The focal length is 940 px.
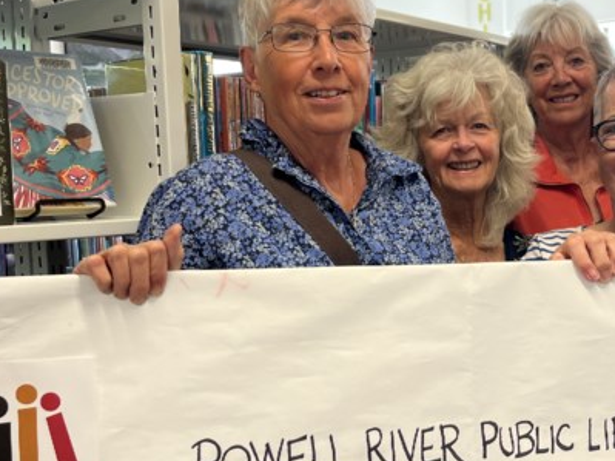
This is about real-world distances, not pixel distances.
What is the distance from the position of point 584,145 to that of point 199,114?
3.07 ft

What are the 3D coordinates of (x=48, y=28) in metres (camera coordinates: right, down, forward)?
(-0.51, -0.41, 2.04)

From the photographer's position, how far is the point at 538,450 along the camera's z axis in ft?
3.99

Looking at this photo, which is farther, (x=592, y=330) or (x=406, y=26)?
(x=406, y=26)

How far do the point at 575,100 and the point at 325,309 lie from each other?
51.8 inches

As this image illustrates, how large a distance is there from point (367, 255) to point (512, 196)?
2.03 feet

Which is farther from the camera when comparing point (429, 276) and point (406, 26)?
point (406, 26)

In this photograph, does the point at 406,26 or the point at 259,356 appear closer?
the point at 259,356

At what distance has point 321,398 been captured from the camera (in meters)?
1.22

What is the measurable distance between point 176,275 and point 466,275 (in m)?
0.37

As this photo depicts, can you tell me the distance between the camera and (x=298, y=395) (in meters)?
1.22

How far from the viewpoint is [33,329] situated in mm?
1199

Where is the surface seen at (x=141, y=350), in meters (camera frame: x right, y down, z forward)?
(-0.20, 0.15, 1.21)

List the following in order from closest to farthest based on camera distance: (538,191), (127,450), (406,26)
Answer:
(127,450), (538,191), (406,26)

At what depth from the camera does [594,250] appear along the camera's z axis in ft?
4.00

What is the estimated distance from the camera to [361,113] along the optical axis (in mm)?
1611

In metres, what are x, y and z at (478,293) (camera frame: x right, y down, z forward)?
(0.23, 0.08, 1.22)

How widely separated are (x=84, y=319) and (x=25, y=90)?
723 millimetres

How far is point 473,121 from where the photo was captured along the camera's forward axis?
201 cm

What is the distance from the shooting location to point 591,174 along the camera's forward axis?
224cm

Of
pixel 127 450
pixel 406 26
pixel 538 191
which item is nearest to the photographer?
pixel 127 450

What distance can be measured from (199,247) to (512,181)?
853mm

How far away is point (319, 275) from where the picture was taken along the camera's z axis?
122cm
